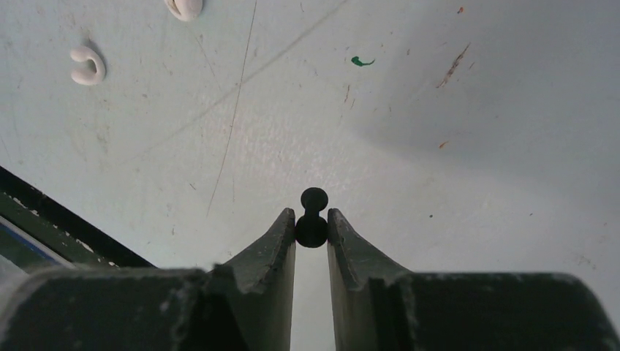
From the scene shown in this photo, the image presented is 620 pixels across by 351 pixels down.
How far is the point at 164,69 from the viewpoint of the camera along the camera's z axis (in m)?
0.216

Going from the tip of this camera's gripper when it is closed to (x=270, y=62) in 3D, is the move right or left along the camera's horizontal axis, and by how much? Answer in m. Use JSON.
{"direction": "left", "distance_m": 0.025}

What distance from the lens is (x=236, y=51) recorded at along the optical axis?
192 mm

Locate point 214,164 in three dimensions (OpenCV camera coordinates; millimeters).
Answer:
(-72, -9, 232)

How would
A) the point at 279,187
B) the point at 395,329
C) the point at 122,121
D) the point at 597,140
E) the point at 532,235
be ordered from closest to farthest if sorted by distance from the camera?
the point at 395,329
the point at 597,140
the point at 532,235
the point at 279,187
the point at 122,121

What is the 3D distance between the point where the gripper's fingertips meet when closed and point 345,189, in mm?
57

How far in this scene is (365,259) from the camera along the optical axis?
8.5 centimetres

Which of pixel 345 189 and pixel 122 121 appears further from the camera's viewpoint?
pixel 122 121

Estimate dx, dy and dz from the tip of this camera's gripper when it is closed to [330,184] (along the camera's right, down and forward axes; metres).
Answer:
(0.012, -0.012, 0.055)

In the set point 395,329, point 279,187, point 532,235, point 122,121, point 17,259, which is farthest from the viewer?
point 17,259

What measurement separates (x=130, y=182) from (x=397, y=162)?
0.228 metres

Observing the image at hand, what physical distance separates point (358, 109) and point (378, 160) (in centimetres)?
3.2

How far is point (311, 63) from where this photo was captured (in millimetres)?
179

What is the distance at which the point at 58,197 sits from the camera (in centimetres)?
32.2

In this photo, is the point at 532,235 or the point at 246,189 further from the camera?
the point at 246,189

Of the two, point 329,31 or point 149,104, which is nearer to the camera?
point 329,31

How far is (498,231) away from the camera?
0.580 feet

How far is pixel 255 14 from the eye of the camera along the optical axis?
0.590ft

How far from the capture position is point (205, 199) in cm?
24.9

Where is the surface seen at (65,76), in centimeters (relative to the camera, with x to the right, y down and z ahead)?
(-20.1, -8.1, 25.3)

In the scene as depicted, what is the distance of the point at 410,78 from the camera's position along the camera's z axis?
0.164 meters

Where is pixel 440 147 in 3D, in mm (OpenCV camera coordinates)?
(70, -16, 171)

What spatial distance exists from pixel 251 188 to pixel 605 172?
20.1 centimetres

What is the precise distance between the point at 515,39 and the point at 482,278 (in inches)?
5.89

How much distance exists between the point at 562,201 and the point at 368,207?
0.101 m

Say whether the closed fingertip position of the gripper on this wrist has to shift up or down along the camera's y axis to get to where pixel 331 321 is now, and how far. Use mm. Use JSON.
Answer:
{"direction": "down", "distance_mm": 98}

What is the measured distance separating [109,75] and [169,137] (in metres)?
0.066
